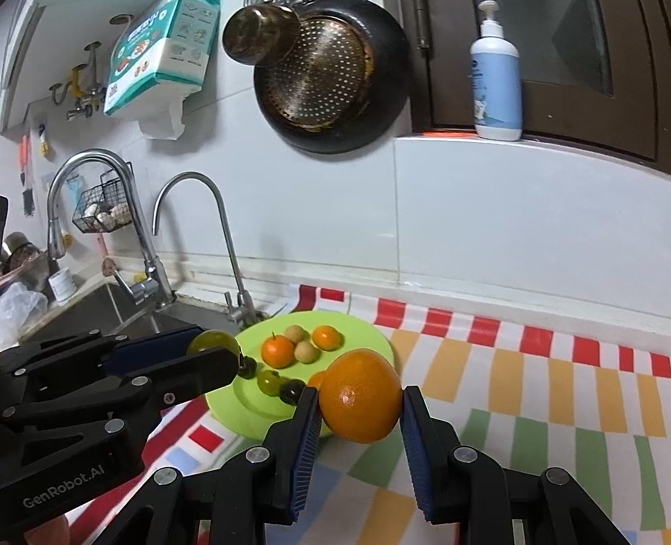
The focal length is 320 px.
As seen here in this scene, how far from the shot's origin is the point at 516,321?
36.2 centimetres

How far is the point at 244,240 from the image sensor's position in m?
0.562

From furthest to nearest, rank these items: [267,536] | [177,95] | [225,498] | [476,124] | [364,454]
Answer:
[177,95]
[476,124]
[364,454]
[267,536]
[225,498]

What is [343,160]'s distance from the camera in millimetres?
409

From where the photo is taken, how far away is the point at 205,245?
2.054 feet

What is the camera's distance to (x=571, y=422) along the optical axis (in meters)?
0.225

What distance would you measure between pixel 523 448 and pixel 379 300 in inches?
11.01

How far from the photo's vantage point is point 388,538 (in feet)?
0.551

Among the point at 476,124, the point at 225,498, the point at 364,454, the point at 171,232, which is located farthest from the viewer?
the point at 171,232

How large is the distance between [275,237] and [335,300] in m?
0.150

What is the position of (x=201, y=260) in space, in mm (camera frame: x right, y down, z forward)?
(-294, -33, 647)

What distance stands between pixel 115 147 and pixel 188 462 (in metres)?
0.827

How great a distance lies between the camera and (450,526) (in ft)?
0.549

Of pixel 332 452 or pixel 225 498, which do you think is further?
pixel 332 452

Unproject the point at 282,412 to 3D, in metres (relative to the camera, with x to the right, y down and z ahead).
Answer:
(-0.057, 0.142, 0.298)

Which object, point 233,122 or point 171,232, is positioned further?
point 171,232

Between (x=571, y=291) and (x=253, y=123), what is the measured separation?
516 mm

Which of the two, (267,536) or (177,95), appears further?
(177,95)

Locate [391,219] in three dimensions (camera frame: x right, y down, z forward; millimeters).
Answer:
(74, -71, 414)

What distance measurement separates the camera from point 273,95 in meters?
0.366

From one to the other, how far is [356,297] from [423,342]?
126mm

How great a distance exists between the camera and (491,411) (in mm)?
265

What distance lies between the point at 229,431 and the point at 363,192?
1.100 ft
